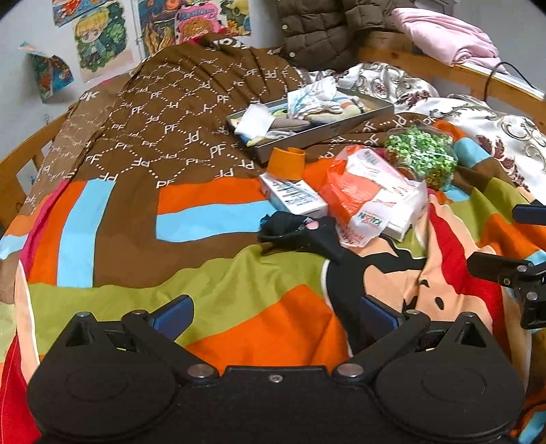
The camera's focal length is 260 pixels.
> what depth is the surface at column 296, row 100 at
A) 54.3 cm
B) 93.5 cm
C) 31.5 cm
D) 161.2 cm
A
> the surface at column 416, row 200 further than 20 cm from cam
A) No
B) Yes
B
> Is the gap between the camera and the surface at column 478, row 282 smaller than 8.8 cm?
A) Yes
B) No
B
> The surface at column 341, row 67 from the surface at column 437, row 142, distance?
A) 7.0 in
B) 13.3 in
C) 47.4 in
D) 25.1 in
D
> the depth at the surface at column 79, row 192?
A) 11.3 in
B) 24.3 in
A
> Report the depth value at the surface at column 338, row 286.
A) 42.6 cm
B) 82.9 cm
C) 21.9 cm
C
